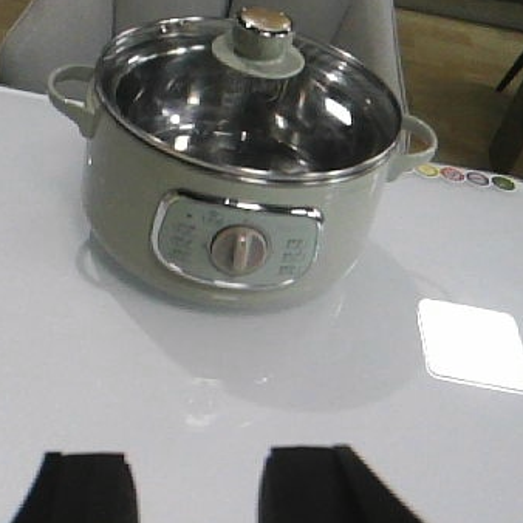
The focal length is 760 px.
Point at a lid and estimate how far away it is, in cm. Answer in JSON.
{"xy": [197, 67], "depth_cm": 58.5}
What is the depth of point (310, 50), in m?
0.622
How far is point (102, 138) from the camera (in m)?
0.557
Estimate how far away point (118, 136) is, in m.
0.538
